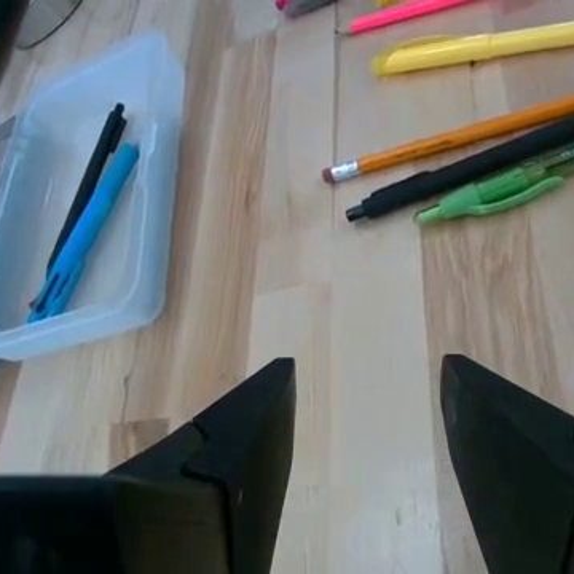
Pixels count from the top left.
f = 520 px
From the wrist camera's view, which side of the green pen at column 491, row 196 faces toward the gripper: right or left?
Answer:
Left
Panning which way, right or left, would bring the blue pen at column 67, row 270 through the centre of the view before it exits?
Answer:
Left
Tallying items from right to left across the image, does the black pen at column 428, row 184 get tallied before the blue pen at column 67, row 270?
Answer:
Yes
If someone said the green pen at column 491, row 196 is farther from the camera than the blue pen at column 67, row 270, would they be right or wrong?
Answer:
Wrong
